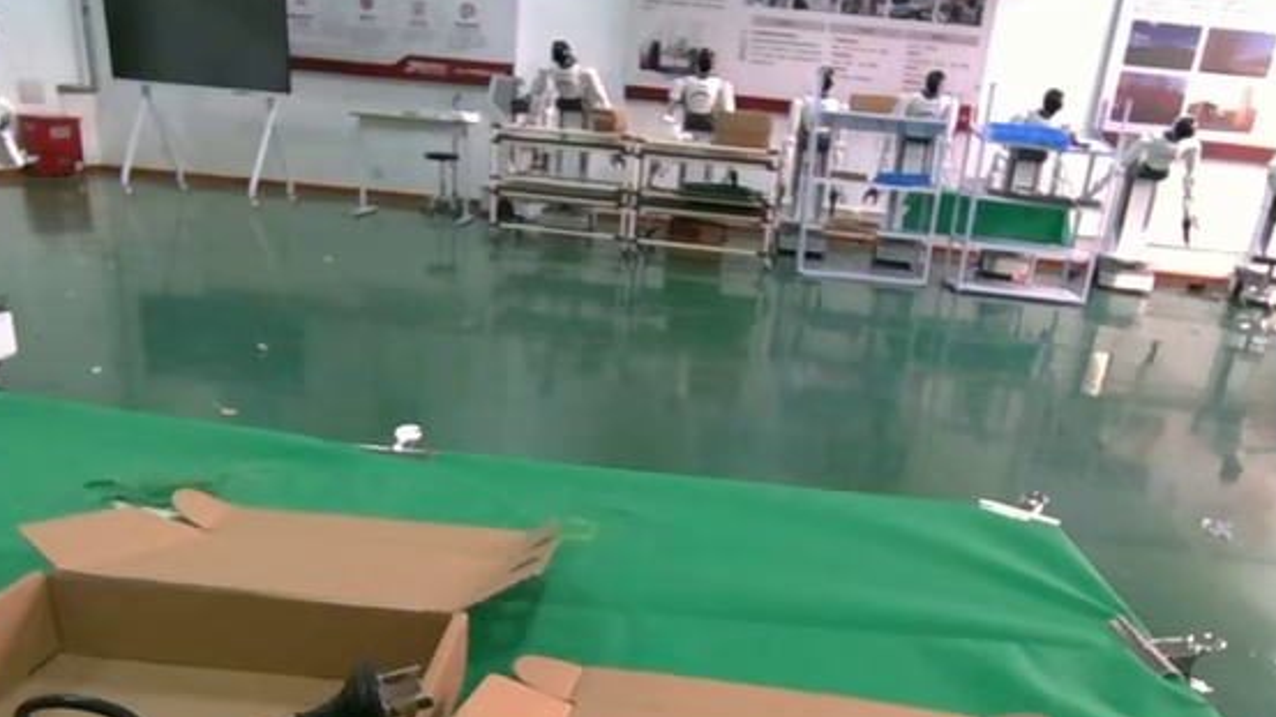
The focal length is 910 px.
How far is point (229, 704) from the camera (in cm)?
48.4
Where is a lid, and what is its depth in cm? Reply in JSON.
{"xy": [308, 556], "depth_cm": 61.1}
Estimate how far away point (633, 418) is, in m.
3.25
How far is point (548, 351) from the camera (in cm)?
386.4
